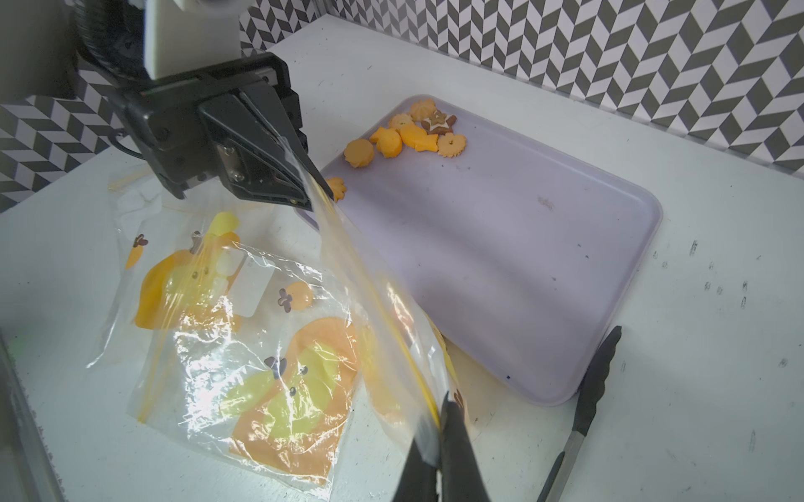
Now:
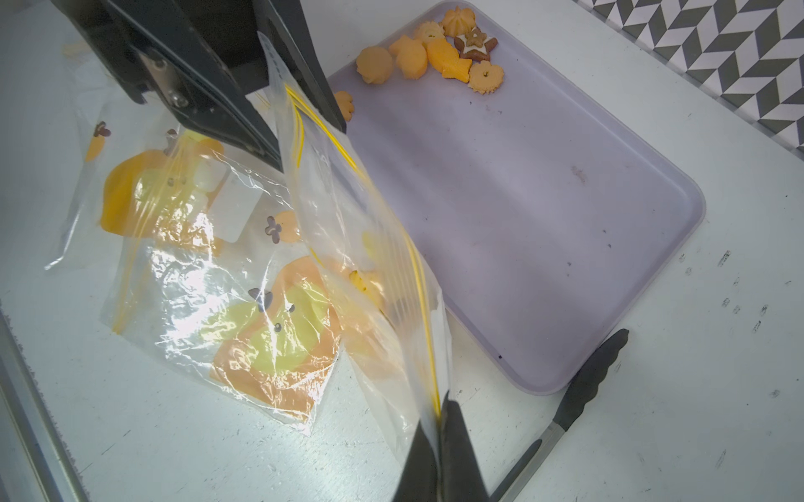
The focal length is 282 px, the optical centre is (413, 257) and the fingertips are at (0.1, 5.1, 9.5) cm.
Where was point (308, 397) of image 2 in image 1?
[325, 459]
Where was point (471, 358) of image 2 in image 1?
[482, 386]
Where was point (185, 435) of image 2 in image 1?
out of view
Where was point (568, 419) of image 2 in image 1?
[584, 423]
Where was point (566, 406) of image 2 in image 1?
[580, 411]
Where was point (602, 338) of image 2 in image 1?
[600, 338]
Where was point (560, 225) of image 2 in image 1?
[539, 248]
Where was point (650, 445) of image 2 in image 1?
[673, 436]
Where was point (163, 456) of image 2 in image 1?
out of view
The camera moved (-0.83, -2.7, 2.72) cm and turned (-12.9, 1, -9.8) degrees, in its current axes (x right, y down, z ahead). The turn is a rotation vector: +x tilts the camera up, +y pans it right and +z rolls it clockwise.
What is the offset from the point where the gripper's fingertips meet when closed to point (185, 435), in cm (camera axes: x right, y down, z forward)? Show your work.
Same point in image 1: out of view, so can't triangulate
Depth by eye ≈ 23.1 cm
Right of the camera ≈ -18.8 cm
Down from the camera ≈ 13.6 cm
From the fingertips = (right, down, depth) - fingertips = (-18.8, 13.6, 23.1) - (0.1, 5.1, 9.5) = (-18.9, 8.5, 13.6) cm
Between the fingers? no
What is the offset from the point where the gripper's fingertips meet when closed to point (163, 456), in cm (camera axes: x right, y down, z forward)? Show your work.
Same point in image 1: out of view, so can't triangulate
Depth by eye ≈ 22.6 cm
Right of the camera ≈ -20.1 cm
Down from the camera ≈ 14.9 cm
From the fingertips = (right, down, depth) - fingertips = (-20.1, 14.9, 22.6) - (0.1, 5.1, 9.5) = (-20.2, 9.8, 13.1) cm
Between the fingers? no
